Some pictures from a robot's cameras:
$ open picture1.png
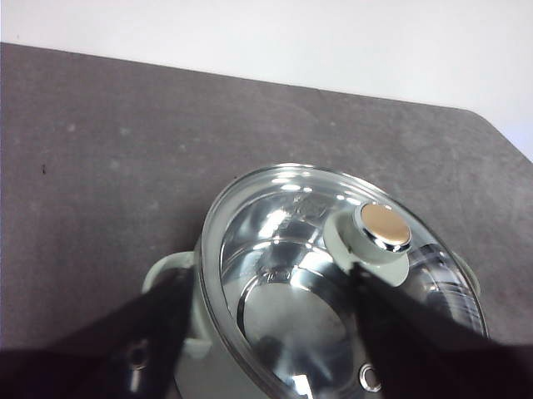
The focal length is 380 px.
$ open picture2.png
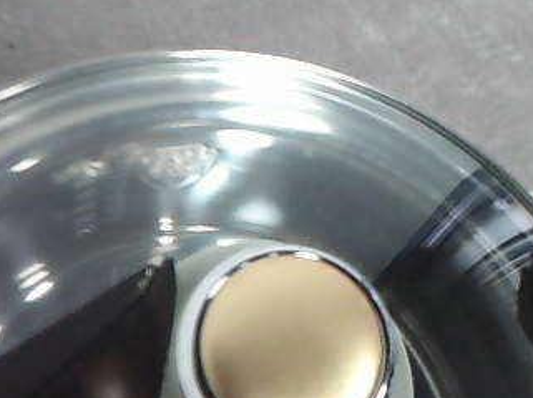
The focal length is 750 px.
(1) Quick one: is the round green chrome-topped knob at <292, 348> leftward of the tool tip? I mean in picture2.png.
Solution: yes
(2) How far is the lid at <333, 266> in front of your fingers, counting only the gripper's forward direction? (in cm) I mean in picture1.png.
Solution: around 12.9 centimetres
